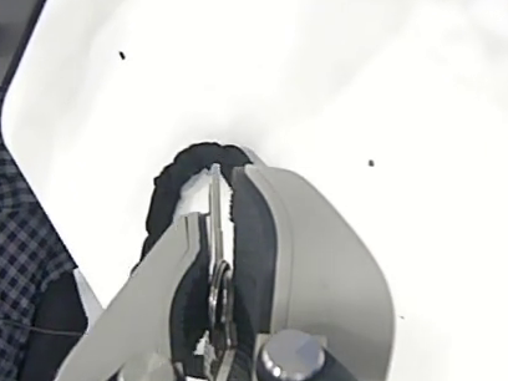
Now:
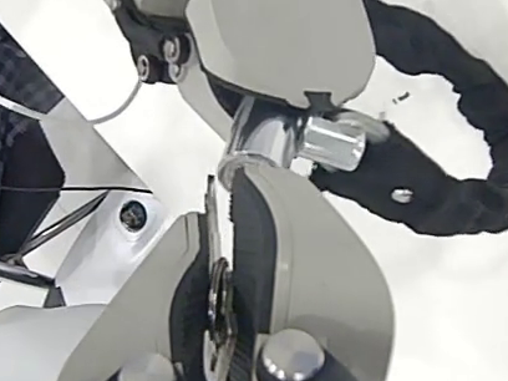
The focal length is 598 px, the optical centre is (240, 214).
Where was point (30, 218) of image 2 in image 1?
[51, 358]
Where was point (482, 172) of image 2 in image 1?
hidden
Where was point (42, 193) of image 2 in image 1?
[66, 336]
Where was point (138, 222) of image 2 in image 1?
hidden
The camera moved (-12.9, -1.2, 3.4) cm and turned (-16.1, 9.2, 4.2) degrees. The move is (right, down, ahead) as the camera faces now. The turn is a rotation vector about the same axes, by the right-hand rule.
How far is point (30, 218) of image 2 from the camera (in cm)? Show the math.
Same point in image 1: (51, 358)
Lens distortion: small
Without the rotation = (51, 358) rotated by (16.1, -9.2, -4.2) degrees = (-48, 208)
Disparity in x = -48 − 30 = -78 px
Pixels from centre = -48 − 240 = -288 px
Depth = (focal length × move right − pixels from centre × move ahead) ÷ disparity = (598 × (-12.9) − (-288) × 3.4) ÷ (-78) = (-7714.2 − (-979.2)) ÷ (-78) = -6735 ÷ (-78) = 86.3 cm
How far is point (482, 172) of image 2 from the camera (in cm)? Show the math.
Same point in image 1: hidden, so can't triangulate
Depth ≈ 39.2 cm
